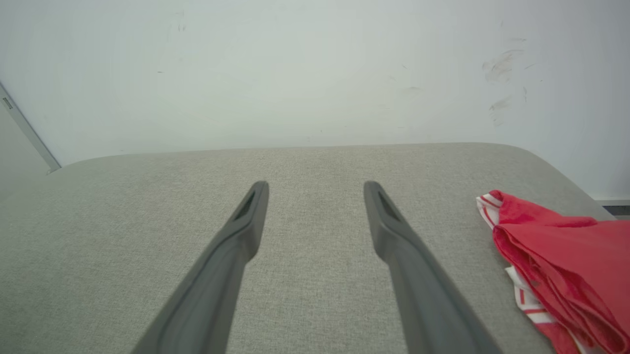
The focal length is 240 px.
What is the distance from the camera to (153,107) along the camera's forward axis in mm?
691

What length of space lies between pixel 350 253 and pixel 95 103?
89.1 cm

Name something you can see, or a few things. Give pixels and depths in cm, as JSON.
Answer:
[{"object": "garment", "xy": [555, 255], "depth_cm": 19.7}]

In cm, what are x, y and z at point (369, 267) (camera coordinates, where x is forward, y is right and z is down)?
(24.7, 5.8, 9.6)

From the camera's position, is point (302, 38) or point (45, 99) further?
point (45, 99)

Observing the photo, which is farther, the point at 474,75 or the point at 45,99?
the point at 45,99

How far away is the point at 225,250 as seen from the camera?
0.071m

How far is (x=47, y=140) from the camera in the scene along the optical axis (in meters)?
0.819

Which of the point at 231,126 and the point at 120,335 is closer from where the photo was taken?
the point at 120,335

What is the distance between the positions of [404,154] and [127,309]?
44.6 cm

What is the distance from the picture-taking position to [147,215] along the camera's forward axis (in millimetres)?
349

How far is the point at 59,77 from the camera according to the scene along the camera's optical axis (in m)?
0.679

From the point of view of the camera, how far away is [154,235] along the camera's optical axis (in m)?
0.313

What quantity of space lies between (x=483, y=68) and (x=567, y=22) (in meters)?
0.172

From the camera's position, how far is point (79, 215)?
0.368 meters

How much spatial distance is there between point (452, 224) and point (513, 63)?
46.9 centimetres

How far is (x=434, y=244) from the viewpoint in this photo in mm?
263

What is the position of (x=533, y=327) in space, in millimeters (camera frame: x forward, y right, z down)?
(190, 185, 129)
